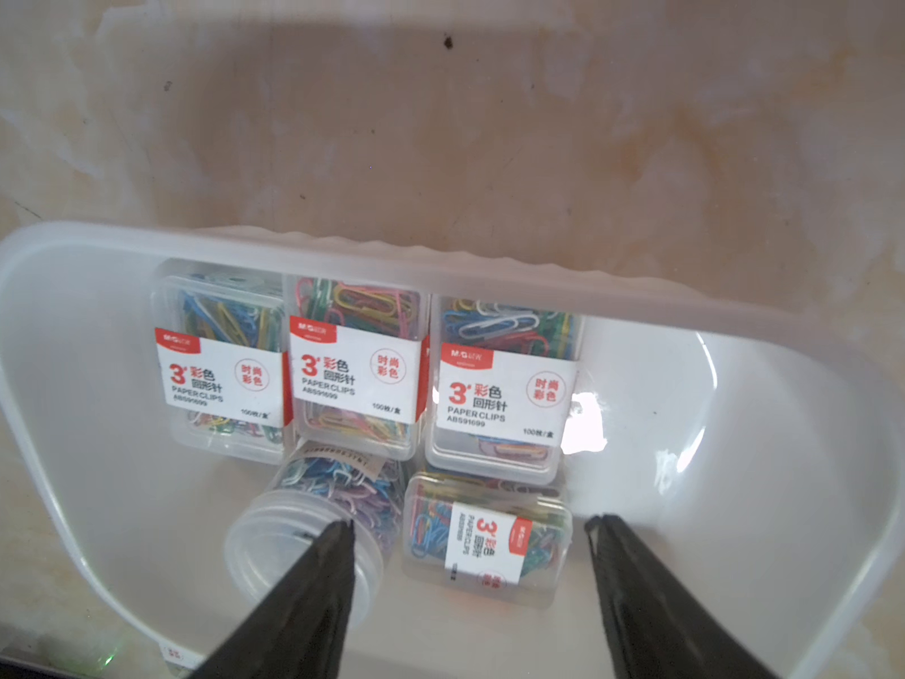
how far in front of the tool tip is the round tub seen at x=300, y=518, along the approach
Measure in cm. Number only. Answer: 3.2
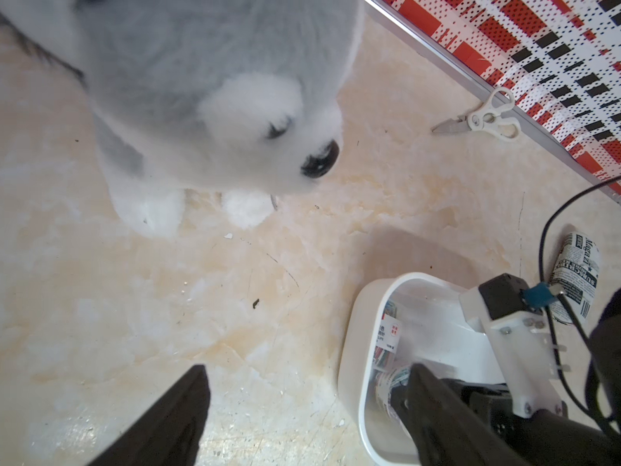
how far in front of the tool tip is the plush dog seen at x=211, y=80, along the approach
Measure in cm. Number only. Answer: 1.5
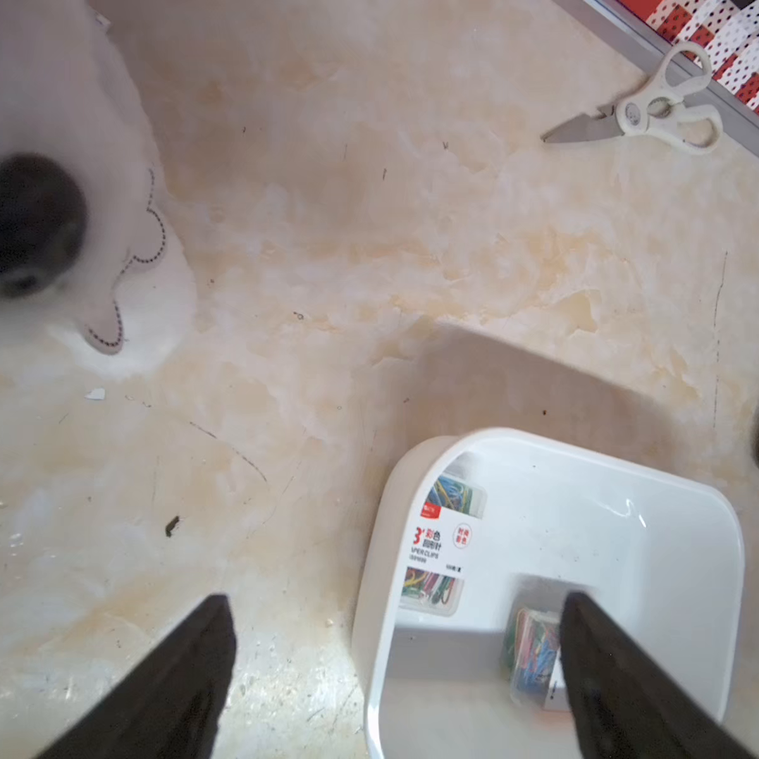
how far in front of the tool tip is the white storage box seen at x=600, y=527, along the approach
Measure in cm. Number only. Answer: 16.4
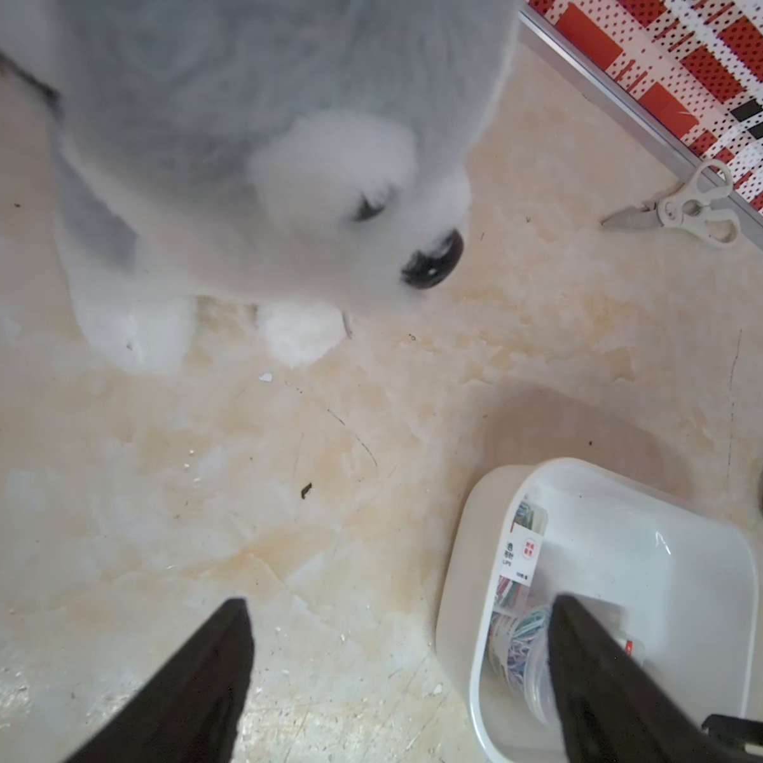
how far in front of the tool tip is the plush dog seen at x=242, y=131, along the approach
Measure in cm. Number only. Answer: 1.6
